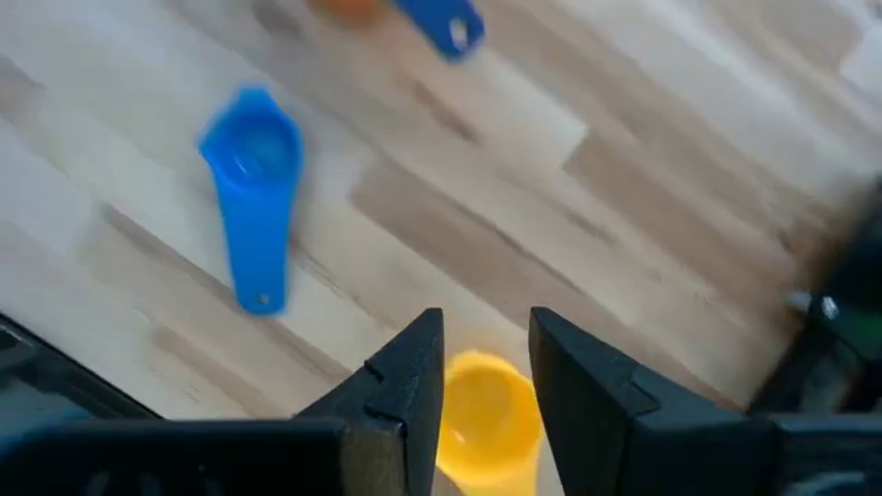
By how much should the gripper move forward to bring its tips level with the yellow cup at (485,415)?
To be level with the yellow cup at (485,415), the gripper must still advance 0.138 meters.
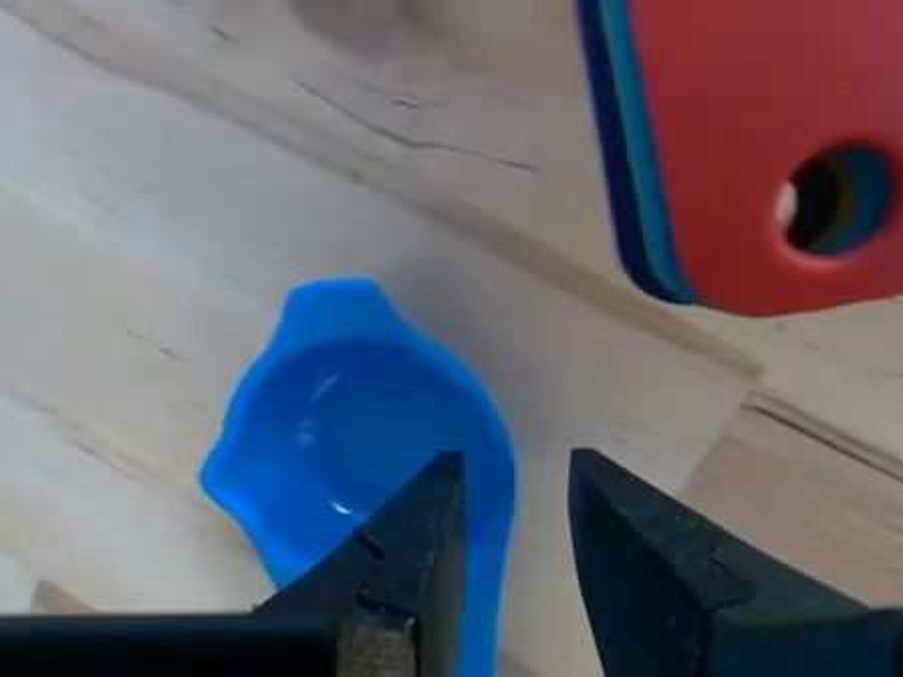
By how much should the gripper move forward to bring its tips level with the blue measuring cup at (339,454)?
To be level with the blue measuring cup at (339,454), the gripper must still advance 0.020 meters.
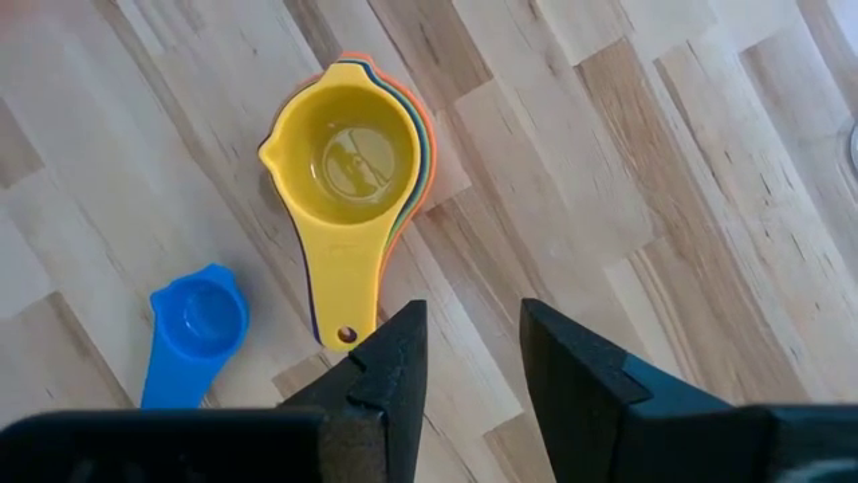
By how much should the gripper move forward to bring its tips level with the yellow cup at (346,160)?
To be level with the yellow cup at (346,160), the gripper must still advance 0.151 meters.
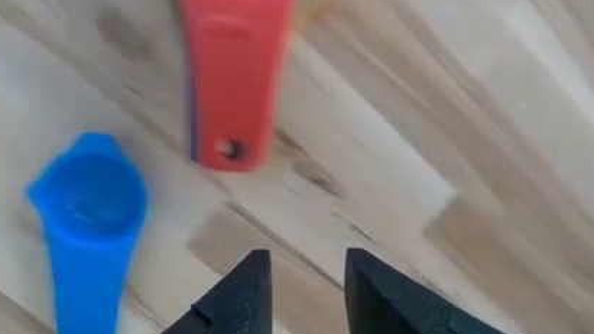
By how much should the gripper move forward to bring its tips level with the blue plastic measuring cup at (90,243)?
To be level with the blue plastic measuring cup at (90,243), the gripper must still advance 0.122 meters.
